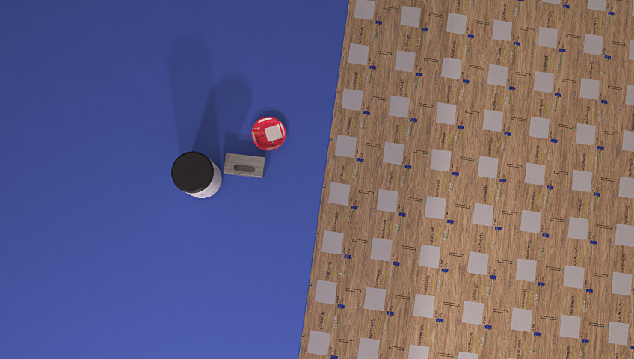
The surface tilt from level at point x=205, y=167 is 1 deg.
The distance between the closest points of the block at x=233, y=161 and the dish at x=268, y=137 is 1.5 centimetres.
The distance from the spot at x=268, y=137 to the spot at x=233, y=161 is 8.4 centimetres.
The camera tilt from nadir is 7 deg.
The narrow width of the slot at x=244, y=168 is 1.3 centimetres.
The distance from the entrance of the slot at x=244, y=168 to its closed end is 1.5 centimetres.
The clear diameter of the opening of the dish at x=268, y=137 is 6.2 centimetres.
